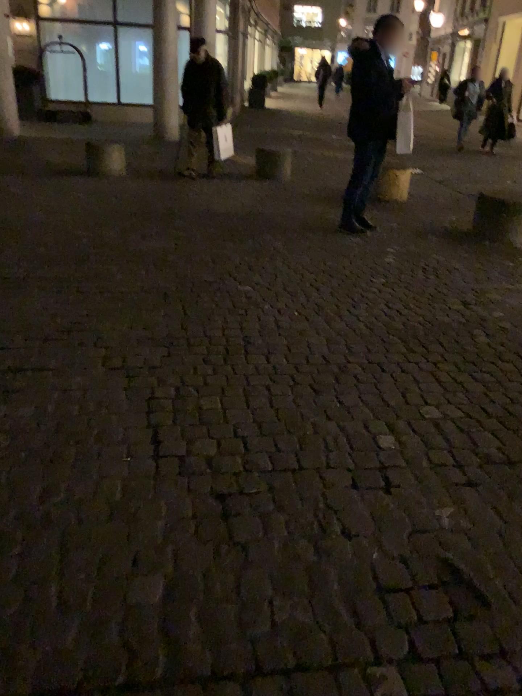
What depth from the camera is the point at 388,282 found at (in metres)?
4.07

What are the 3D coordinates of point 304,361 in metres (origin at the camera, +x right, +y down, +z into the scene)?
(0.22, 0.10, 2.83)

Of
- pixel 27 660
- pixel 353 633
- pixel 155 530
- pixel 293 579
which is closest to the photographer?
pixel 27 660

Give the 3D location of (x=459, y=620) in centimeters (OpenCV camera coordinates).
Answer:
(52, 72, 149)

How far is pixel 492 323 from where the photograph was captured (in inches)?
135

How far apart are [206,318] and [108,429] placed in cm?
120

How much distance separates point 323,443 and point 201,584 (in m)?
0.81

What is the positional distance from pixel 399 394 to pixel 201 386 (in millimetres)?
889

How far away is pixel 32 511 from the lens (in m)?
1.76

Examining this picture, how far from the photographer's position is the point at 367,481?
2.00 metres

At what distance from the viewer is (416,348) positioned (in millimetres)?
3064

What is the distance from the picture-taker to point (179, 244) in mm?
4652

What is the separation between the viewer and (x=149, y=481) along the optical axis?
6.33 feet

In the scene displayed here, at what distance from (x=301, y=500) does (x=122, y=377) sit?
1078mm

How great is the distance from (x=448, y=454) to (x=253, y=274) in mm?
2212

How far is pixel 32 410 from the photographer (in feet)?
7.54

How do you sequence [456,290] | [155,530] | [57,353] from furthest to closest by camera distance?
[456,290], [57,353], [155,530]

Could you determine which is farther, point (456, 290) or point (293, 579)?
point (456, 290)

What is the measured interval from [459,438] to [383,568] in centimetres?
83

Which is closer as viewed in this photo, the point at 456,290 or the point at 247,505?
the point at 247,505

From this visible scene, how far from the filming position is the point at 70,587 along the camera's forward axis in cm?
151

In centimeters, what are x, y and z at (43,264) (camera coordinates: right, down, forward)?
(-151, -54, 403)
